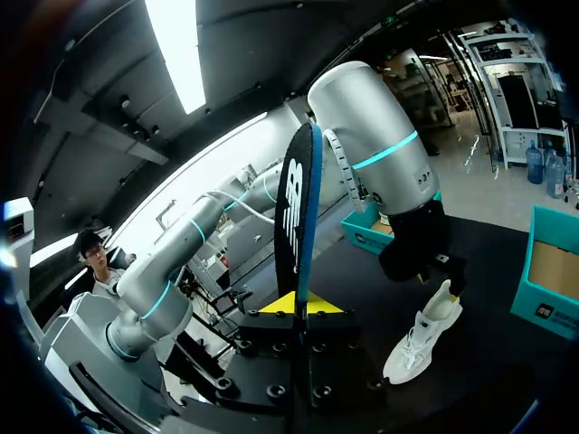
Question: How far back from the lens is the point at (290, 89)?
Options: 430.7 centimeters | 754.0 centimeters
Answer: 430.7 centimeters

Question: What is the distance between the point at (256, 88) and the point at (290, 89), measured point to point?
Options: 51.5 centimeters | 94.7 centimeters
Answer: 94.7 centimeters

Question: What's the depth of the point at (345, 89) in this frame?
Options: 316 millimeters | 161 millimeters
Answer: 161 millimeters

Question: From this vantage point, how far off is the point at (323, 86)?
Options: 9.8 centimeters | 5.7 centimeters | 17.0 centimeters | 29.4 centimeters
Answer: 17.0 centimeters

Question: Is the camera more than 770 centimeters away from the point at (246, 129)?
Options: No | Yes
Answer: No

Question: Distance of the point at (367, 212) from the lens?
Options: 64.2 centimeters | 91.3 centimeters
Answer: 91.3 centimeters

